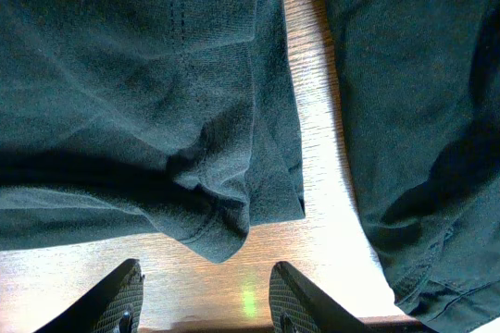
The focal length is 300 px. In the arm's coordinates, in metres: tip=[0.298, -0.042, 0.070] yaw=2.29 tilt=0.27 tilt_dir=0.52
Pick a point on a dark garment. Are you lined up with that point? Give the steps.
Dark garment: at (182, 120)
Spot straight below the gripper: (212, 169)
Gap right in the picture ≈ -0.012 m
Gap up in the picture ≈ 0.023 m
Picture right, in the arm's axes = (cos(yaw), sin(yaw)) = (cos(2.29), sin(2.29)) = (-0.659, 0.752)
Picture up, in the arm's axes = (-sin(yaw), cos(yaw)) = (-0.752, -0.659)
Move = gap right × picture right + gap up × picture up = -0.012 × (-0.659, 0.752) + 0.023 × (-0.752, -0.659) = (-0.009, -0.024) m
New position = tip + move = (0.298, -0.042) + (-0.009, -0.024) = (0.289, -0.066) m
Distance to move = √((-0.009)² + (-0.024)²) = 0.026 m
Lined up (within 0.02 m)? 0.026 ≥ 0.02, so no
